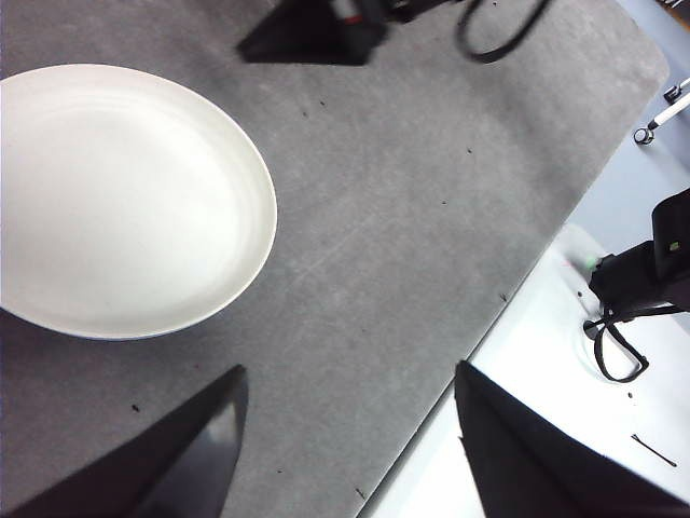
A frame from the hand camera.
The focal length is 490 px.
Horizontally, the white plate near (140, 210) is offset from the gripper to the left.
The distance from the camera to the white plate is 322 mm.
